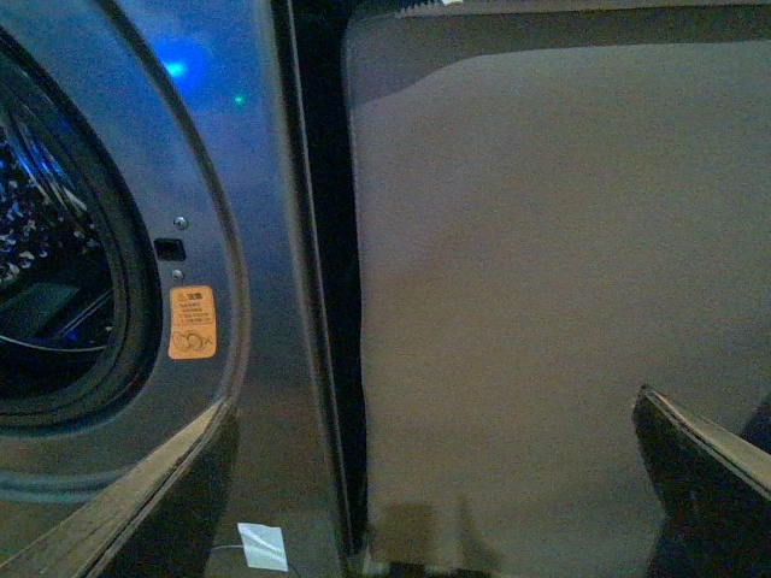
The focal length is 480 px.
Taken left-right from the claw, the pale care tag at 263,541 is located 127 mm to the left.
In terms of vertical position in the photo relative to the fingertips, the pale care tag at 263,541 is further down.
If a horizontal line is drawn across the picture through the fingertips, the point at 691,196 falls above it.
